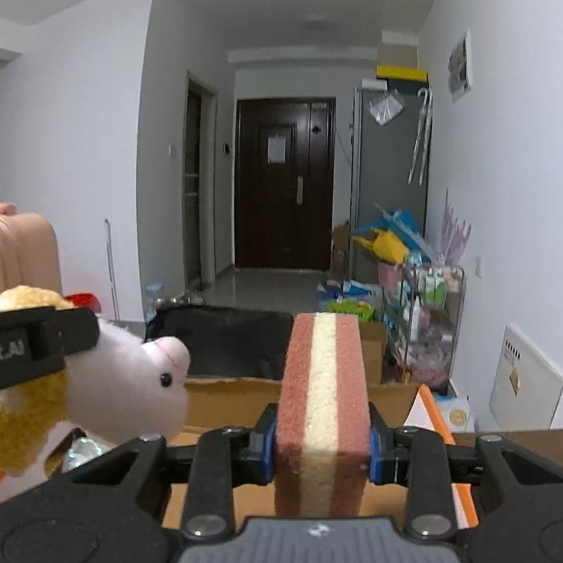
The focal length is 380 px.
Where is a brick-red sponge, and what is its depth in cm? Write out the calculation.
Pixel: (323, 421)
Endpoints: (277, 414), (369, 416)
Size in the image = sqrt((369 - 277)^2 + (416 - 414)^2) = 92 px
Real size ≈ 2.9 cm
Distance = focal length * real size / size in the image = 380 * 2.9 / 92 = 12.0 cm
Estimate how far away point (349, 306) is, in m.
2.535
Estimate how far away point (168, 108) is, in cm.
249.5
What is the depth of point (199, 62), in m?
2.854
